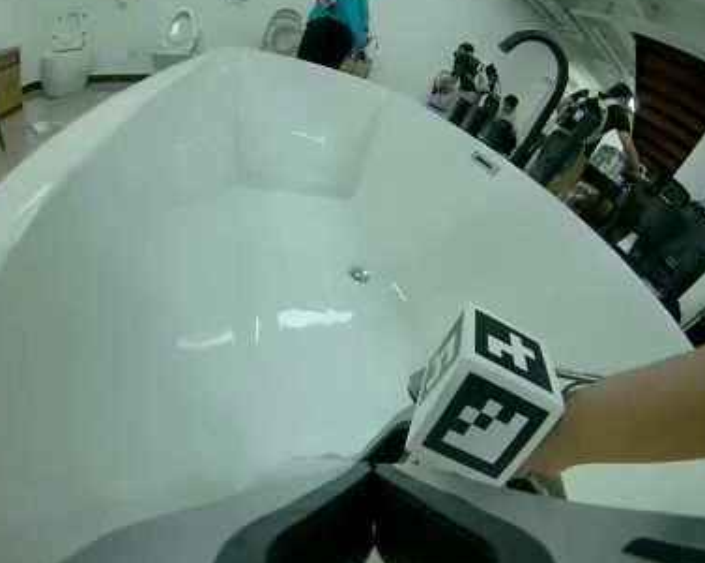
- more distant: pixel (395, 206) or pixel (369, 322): Pixel (395, 206)
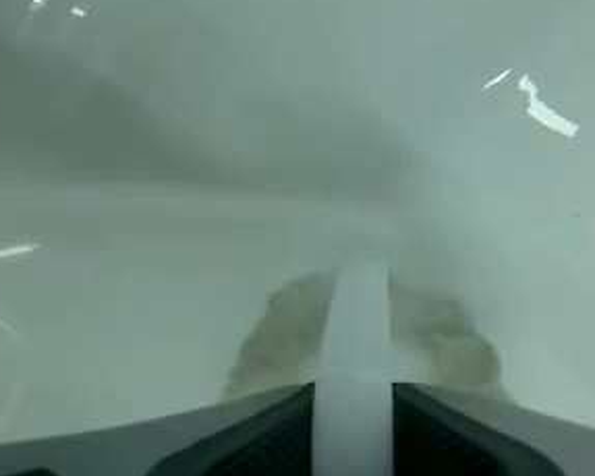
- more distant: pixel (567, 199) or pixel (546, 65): Pixel (546, 65)
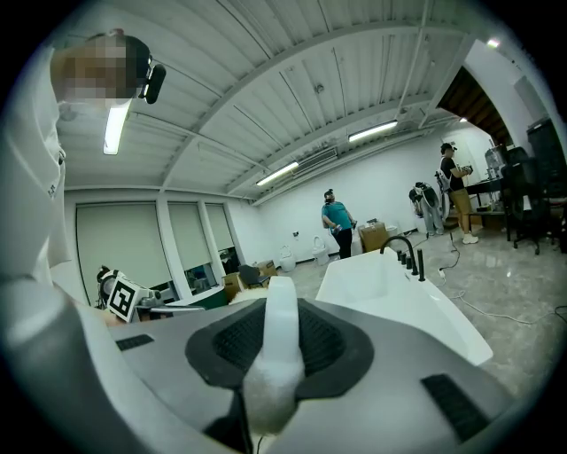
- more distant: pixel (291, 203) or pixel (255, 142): Pixel (291, 203)
